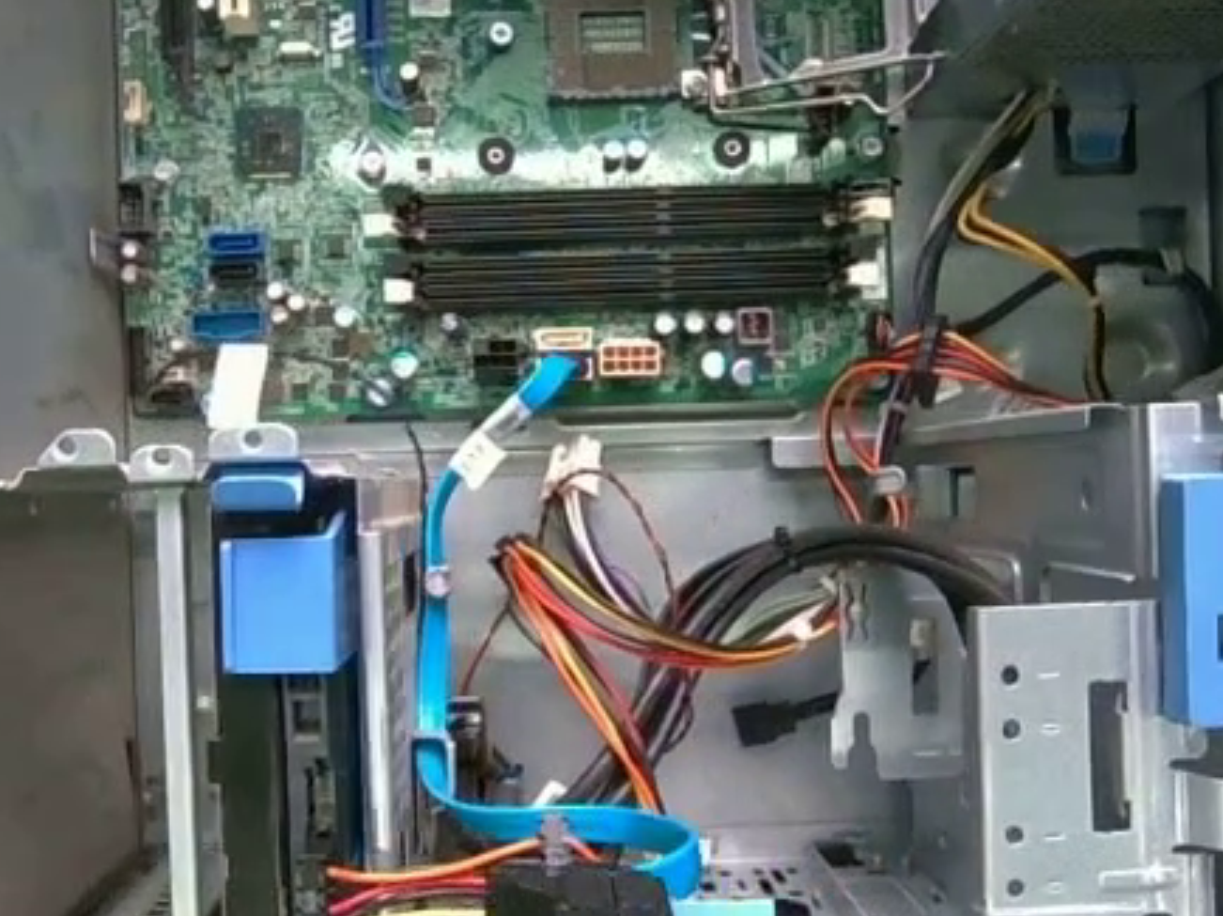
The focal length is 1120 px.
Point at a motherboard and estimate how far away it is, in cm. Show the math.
Location: (505, 77)
Endpoints: (122, 108), (897, 108)
Size in pixels = 897 - 122 = 775 px
Actual size ≈ 24.0 cm
Depth = focal length · actual size / size in pixels = 1120 · 24.0 / 775 = 34.7 cm
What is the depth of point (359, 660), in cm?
22.6
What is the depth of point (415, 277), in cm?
34.2
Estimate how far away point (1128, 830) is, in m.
0.21
